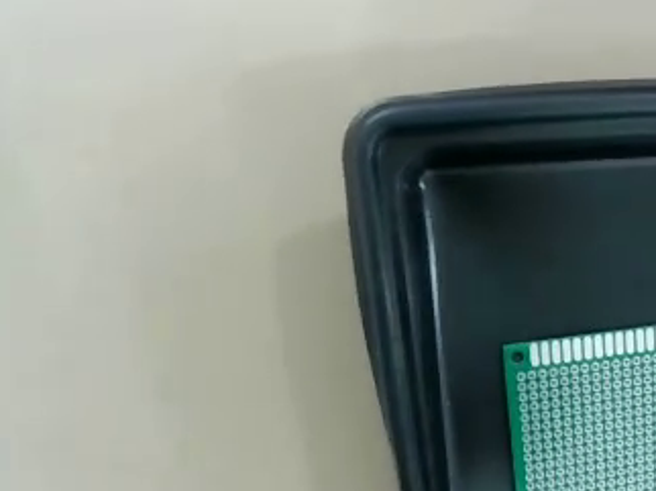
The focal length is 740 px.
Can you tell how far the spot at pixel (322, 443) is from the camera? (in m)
0.166 m
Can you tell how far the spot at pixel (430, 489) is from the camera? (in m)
0.131 m
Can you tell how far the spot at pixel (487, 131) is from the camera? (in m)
0.123 m
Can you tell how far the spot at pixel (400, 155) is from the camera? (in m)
0.125 m
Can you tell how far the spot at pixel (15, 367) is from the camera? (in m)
0.169 m
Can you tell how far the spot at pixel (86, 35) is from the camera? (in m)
0.158 m
